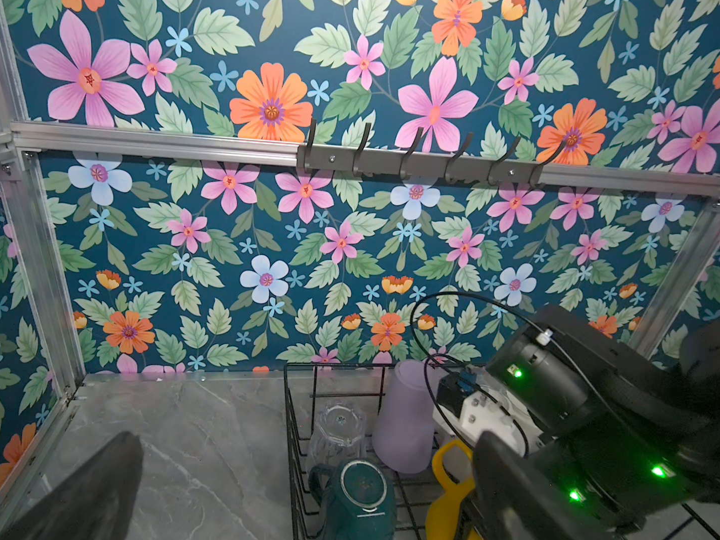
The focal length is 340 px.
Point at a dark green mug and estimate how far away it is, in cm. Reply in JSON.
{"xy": [355, 497], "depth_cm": 32.6}
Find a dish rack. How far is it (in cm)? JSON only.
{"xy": [305, 377], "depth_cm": 65.7}
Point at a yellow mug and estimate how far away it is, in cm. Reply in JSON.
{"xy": [446, 507], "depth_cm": 31.2}
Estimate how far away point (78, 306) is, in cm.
57.0
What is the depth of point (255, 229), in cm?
56.5
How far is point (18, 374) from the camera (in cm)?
50.2
